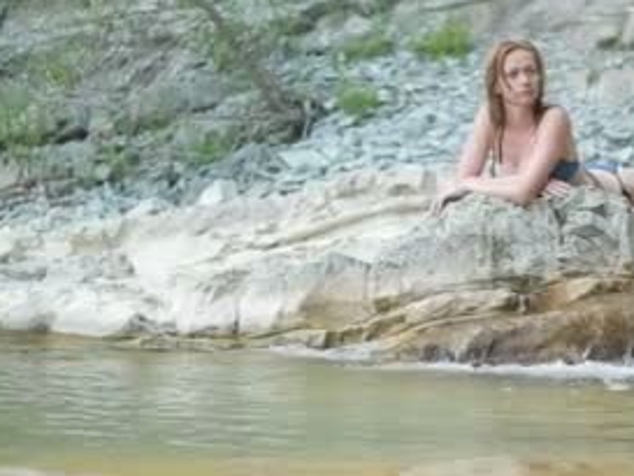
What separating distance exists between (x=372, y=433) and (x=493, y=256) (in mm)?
2744

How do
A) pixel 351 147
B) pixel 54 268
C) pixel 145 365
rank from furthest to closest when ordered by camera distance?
1. pixel 351 147
2. pixel 54 268
3. pixel 145 365

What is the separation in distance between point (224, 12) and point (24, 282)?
4.47 m

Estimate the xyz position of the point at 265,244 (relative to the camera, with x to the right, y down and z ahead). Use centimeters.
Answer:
(-27, 4, 968)

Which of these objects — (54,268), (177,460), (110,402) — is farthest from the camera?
(54,268)

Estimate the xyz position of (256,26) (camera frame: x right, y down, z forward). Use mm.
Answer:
(-458, -1605, 13734)

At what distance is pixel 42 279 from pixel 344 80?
179 inches

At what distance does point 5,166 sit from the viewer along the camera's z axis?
13.6m

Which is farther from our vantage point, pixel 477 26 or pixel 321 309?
pixel 477 26

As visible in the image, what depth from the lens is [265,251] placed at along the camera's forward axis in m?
9.49

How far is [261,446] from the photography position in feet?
15.7

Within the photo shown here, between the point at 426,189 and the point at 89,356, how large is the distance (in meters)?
2.86

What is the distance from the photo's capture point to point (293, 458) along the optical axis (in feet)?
14.6

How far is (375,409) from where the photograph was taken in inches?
225

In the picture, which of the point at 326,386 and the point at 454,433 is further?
the point at 326,386

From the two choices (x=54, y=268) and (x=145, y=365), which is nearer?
(x=145, y=365)

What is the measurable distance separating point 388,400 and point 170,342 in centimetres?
231

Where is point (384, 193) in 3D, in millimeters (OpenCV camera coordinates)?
(371, -243, 9968)

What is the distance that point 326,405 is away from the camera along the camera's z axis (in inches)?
230

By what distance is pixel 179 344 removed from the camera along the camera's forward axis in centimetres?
808

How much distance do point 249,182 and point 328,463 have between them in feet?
26.7

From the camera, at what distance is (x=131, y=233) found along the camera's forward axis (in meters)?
10.8

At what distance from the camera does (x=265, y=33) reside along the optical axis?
543 inches
